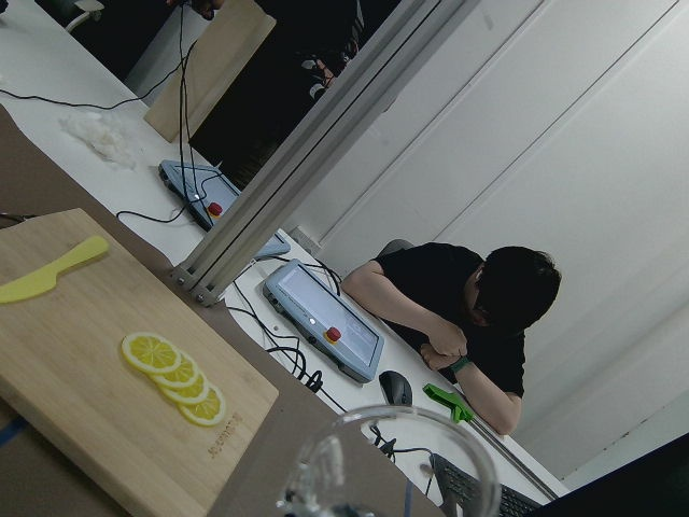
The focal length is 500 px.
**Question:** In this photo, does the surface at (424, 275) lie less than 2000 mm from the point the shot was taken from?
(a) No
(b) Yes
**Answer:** (b)

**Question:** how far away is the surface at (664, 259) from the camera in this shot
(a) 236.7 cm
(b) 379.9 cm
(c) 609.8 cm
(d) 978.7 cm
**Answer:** (a)

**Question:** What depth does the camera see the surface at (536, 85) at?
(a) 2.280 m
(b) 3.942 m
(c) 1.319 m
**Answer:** (a)

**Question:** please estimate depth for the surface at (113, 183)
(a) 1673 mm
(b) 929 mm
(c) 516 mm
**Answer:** (b)

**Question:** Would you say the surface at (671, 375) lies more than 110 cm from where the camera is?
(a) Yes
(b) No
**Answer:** (a)

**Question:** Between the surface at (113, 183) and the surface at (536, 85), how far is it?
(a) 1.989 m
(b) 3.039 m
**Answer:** (a)

